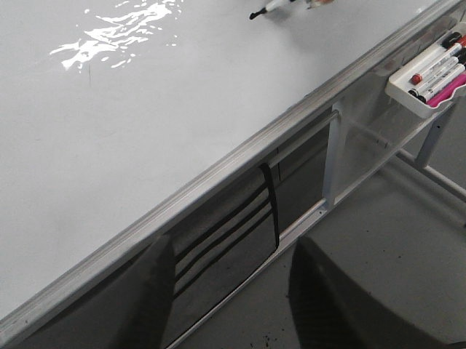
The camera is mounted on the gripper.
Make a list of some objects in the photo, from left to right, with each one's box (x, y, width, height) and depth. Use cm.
- white plastic tray: [385, 23, 81, 96]; 54.8 cm
- whiteboard marker: [408, 49, 58, 48]; 55.2 cm
- whiteboard marker: [411, 36, 55, 49]; 58.7 cm
- whiteboard marker: [418, 64, 48, 39]; 55.8 cm
- whiteboard marker: [427, 73, 39, 35]; 54.2 cm
- whiteboard marker: [441, 32, 21, 17]; 60.0 cm

